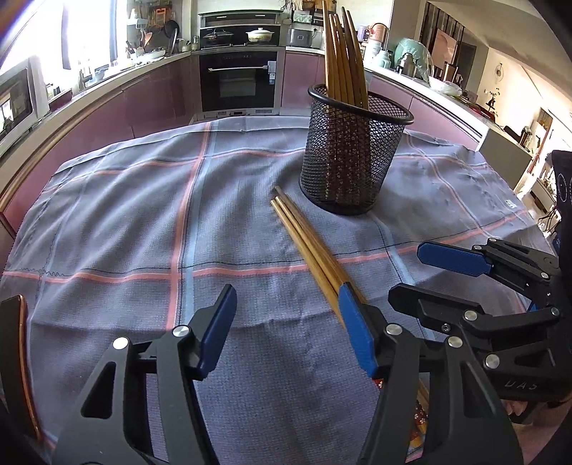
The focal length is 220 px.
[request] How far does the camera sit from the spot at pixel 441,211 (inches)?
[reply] Depth: 8 in.
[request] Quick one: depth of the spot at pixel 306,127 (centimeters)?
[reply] 30 cm, roughly.
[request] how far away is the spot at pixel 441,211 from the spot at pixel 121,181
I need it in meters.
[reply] Straight line: 0.37 m.
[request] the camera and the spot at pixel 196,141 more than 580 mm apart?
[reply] No
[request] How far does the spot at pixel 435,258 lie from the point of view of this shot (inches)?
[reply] Estimated at 5 in.
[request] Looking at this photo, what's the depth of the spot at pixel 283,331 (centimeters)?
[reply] I'd estimate 12 cm.
